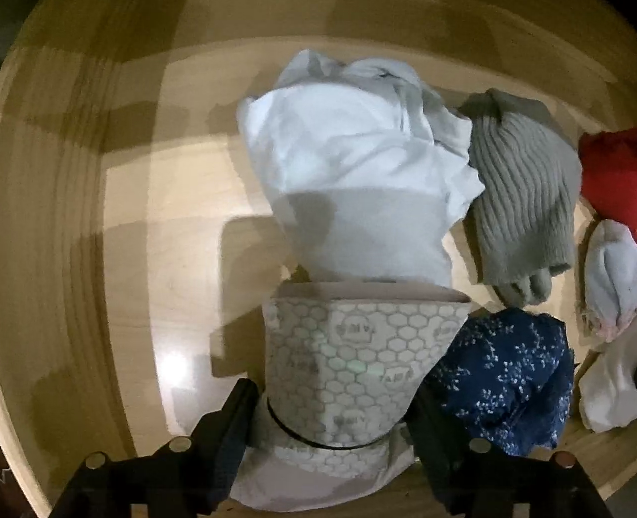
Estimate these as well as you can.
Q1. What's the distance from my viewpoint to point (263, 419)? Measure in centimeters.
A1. 9.4 centimeters

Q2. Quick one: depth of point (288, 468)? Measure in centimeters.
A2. 8.6 centimeters

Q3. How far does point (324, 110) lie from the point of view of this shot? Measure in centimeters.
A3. 8.8 centimeters

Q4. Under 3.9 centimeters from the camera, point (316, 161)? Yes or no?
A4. no

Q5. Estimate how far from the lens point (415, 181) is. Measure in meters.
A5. 0.091 meters

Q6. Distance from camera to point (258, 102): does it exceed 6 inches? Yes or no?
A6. no

